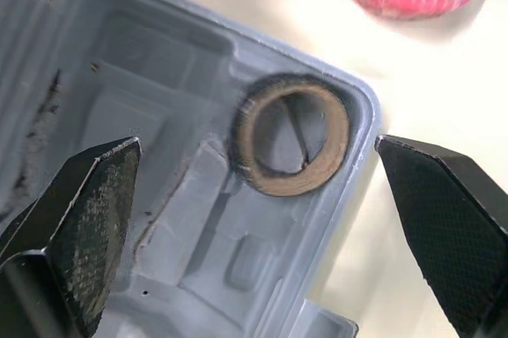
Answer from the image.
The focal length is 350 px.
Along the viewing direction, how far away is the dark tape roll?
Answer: 11.7 cm.
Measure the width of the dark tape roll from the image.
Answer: 4.1 cm.
